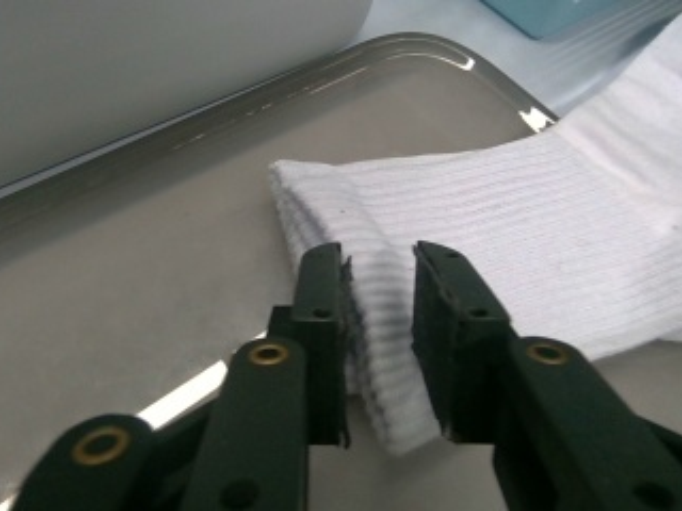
please estimate depth for the surface at (540,233)
Answer: 0.134 m.
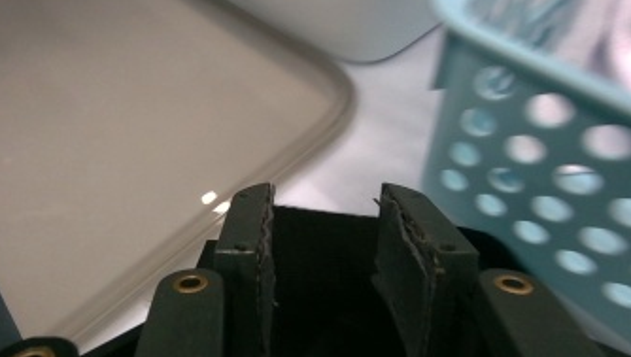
please estimate depth for the surface at (520,80)
Answer: 0.105 m.
